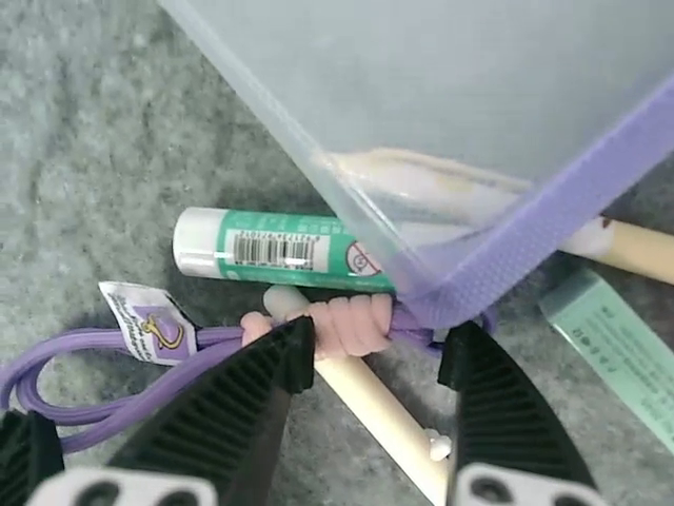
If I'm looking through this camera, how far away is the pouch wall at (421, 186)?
13.1 centimeters
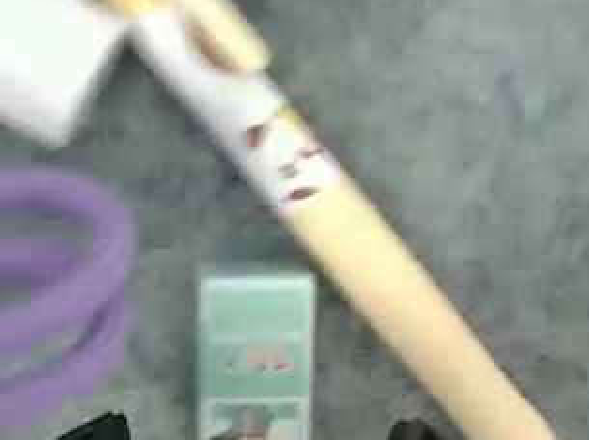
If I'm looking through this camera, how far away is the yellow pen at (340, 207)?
12.8 centimeters
